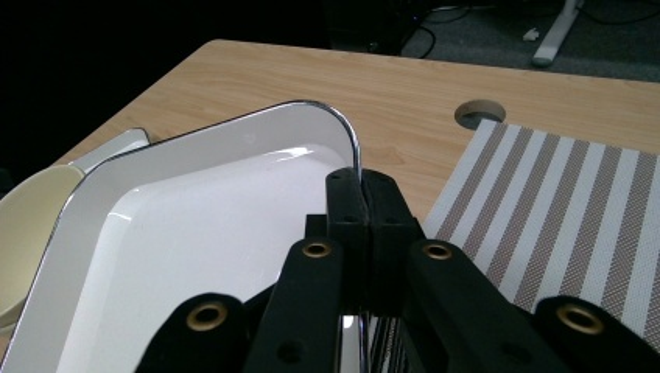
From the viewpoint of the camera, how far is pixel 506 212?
0.906 feet

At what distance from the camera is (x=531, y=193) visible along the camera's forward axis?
280 millimetres

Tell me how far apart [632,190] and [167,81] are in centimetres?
65.7

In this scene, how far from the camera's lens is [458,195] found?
11.73 inches

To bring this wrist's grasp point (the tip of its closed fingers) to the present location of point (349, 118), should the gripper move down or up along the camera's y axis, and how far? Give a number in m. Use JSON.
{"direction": "up", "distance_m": 0.087}

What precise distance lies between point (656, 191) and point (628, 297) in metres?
0.095

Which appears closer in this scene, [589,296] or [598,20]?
[589,296]

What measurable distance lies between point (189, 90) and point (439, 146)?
0.425 metres

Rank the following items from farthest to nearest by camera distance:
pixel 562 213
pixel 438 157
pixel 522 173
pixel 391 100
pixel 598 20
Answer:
pixel 598 20 → pixel 391 100 → pixel 438 157 → pixel 522 173 → pixel 562 213

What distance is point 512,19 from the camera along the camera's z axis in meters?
1.552

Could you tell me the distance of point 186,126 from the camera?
490mm

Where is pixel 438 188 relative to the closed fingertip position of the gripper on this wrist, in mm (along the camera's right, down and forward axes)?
(90, -4, 195)

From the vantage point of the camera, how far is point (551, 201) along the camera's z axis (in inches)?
10.69

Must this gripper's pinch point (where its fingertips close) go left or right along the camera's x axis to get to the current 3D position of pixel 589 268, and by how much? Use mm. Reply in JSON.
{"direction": "right", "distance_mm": 172}

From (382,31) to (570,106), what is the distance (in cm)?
140.8

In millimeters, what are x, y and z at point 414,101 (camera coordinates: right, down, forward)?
(100, -98, 393)

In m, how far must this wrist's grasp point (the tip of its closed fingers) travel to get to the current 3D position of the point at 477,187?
0.222

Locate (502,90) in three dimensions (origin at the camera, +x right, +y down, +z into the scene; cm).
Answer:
(18.9, -10.4, 36.8)

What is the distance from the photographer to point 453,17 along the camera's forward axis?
169.4 cm

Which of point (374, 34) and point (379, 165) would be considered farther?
point (374, 34)

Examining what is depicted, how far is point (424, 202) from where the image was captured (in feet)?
0.994

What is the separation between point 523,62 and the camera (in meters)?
1.347

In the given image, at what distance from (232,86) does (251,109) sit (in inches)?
3.40

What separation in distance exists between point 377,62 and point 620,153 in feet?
0.959

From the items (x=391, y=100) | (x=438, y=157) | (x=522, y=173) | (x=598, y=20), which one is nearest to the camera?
(x=522, y=173)

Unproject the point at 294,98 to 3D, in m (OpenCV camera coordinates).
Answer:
(-0.047, -0.120, 0.462)

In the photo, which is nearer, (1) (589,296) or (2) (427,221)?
(1) (589,296)
